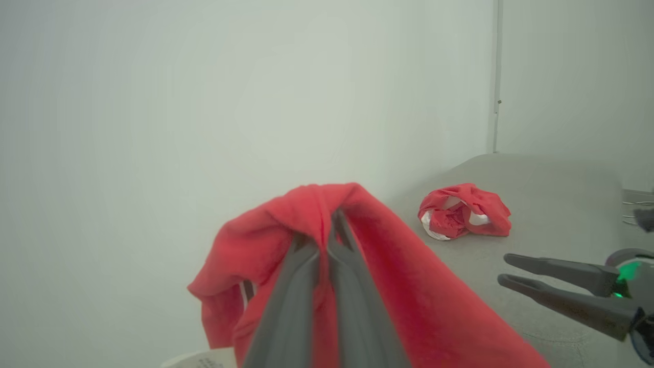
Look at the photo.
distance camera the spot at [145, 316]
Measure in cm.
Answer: Its depth is about 53.2 cm.
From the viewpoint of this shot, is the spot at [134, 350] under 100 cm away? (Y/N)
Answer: Y
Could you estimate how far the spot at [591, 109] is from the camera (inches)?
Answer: The spot at [591, 109] sits about 37.1 in away.
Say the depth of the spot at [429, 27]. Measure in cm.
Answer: The camera is 96.6 cm from the spot at [429, 27].
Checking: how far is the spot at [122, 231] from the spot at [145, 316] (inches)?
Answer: roughly 8.0 in
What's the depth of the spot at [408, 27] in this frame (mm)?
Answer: I'd say 886 mm.
